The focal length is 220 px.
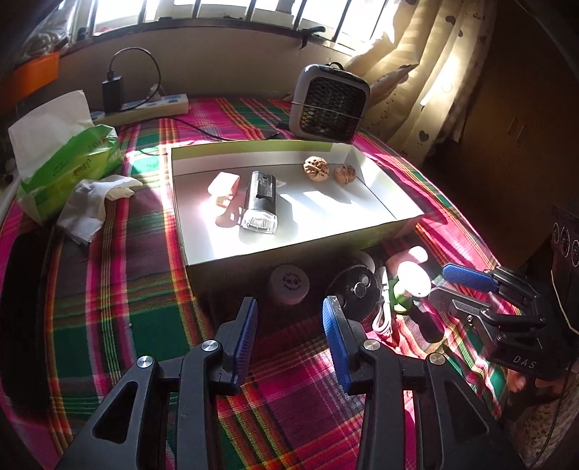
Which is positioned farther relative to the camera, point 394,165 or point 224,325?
point 394,165

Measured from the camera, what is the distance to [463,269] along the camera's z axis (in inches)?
6.30

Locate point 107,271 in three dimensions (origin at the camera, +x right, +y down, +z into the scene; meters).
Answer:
(-0.138, 0.020, 0.128)

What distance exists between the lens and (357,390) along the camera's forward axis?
0.064 metres

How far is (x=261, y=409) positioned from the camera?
0.104 meters

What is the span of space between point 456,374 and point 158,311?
0.534 feet

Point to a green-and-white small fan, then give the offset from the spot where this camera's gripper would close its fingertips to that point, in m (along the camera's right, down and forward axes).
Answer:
[411,282], offset (0.096, -0.006, 0.024)

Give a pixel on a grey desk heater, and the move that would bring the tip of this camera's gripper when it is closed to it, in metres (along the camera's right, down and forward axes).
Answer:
(329, 101), offset (0.063, -0.254, 0.152)

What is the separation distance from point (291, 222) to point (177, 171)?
0.133m

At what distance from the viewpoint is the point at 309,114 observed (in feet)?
0.979

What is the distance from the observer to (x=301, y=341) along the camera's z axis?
0.139 m

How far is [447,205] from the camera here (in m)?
0.351

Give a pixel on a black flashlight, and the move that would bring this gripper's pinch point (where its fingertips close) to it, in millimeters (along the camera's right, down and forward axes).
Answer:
(261,200), offset (-22, -72, 49)

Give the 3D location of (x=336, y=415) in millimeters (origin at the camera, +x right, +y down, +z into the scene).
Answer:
(30, 107, 109)

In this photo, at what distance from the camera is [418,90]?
1.809 feet

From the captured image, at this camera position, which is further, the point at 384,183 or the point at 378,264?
the point at 384,183

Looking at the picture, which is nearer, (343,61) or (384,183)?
(384,183)

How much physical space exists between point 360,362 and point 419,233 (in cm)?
24.0

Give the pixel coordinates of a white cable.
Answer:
(383, 315)

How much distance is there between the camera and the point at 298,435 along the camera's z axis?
97mm

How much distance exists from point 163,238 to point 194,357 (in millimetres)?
122

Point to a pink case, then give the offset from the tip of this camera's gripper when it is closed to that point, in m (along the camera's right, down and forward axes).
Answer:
(223, 184), offset (-0.055, -0.087, 0.050)

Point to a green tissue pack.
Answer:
(62, 155)
